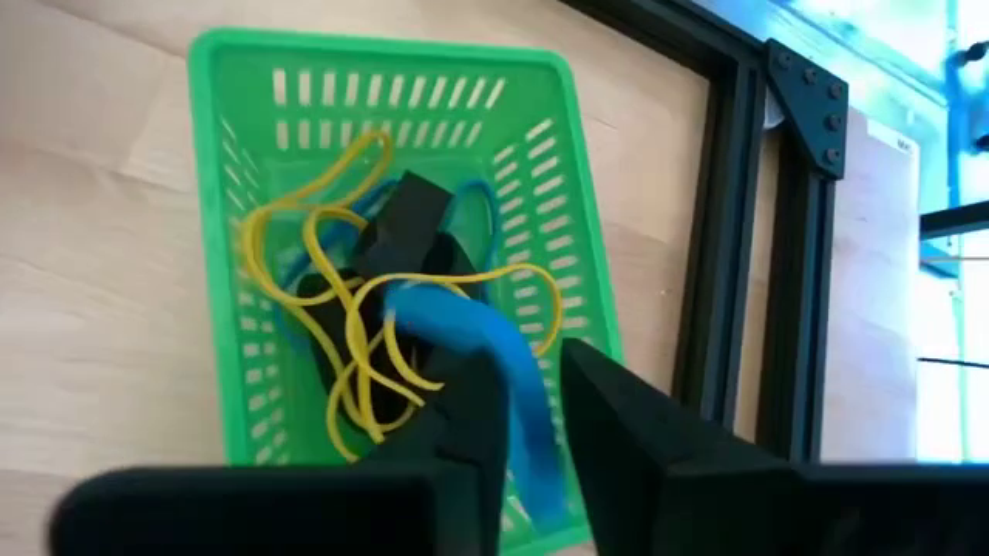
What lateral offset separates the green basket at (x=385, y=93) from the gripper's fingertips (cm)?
Left by 4.6 centimetres.

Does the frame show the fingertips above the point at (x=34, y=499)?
Yes.

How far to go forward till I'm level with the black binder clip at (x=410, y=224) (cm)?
7.2 centimetres.

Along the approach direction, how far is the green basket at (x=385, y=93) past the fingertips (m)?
0.077 metres.

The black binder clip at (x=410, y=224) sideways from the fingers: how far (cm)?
Left by 3.9 centimetres.

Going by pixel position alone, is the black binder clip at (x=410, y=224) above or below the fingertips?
Above.

